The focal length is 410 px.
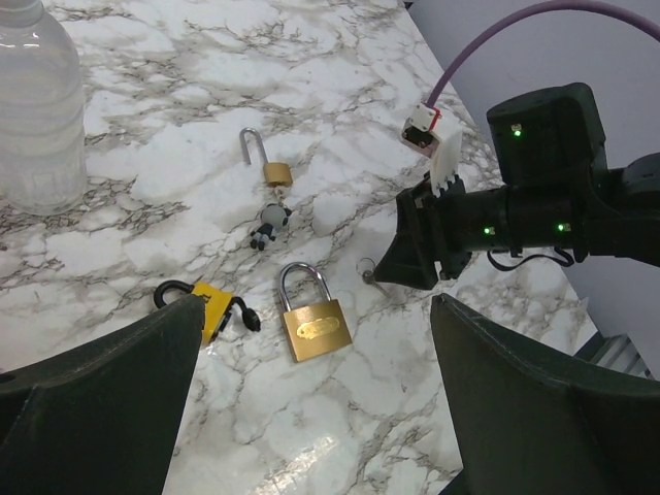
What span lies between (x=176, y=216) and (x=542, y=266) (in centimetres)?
57.2

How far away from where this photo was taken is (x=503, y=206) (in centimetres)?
34.0

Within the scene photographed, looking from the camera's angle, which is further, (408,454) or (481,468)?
(408,454)

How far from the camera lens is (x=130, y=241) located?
1.210 ft

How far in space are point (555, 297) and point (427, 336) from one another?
0.957 ft

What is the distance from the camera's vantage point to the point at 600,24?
23.06 inches

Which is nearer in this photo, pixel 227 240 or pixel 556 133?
pixel 556 133

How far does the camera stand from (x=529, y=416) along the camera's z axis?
0.076m

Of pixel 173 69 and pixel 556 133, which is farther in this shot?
pixel 173 69

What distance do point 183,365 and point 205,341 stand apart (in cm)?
23.0

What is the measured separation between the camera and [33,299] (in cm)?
31.7

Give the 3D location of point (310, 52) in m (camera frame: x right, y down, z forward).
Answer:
(-0.032, -0.295, 0.592)

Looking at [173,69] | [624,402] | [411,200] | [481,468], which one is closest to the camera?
[624,402]

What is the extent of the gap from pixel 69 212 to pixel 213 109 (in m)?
0.199

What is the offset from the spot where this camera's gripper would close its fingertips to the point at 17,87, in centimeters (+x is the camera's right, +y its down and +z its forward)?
(-17.0, -11.1, 7.4)

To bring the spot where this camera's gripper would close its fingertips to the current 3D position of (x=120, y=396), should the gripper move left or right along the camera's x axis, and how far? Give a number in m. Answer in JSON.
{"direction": "left", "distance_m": 0.042}

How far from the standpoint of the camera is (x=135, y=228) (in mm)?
376

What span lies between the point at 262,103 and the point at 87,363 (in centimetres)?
47.7

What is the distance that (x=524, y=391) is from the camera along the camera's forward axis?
0.256 feet

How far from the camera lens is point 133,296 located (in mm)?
353

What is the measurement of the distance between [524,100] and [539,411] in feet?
0.974

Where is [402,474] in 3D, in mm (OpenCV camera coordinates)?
(71, 227, 408)

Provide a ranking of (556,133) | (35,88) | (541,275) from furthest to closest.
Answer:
(541,275) > (556,133) > (35,88)

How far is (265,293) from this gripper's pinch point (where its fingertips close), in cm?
27.2

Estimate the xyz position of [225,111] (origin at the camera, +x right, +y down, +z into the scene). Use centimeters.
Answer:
(-12.7, -16.7, 47.7)

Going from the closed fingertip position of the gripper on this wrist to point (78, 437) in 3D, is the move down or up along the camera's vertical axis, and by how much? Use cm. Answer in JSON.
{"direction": "down", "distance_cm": 1.7}

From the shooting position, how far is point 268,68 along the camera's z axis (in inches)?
21.20
